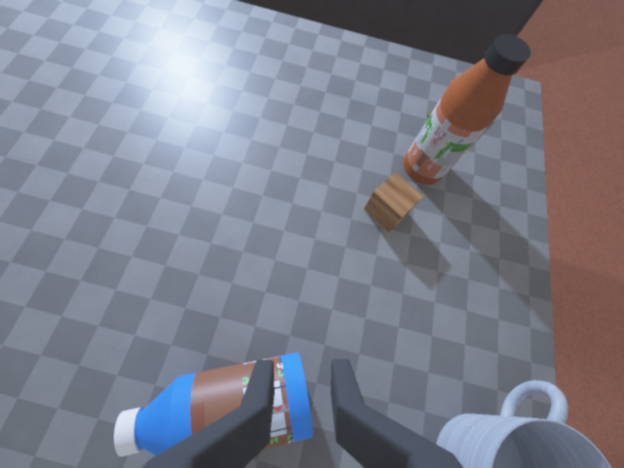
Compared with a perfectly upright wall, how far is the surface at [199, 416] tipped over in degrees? 86 degrees
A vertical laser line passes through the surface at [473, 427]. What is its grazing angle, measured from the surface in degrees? 5 degrees
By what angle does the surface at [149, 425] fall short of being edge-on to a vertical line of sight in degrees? 55 degrees
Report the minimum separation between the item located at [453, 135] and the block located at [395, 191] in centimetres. 3.9 centimetres
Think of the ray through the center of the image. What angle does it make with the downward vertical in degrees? 23 degrees
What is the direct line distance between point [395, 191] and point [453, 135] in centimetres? 7.6 centimetres
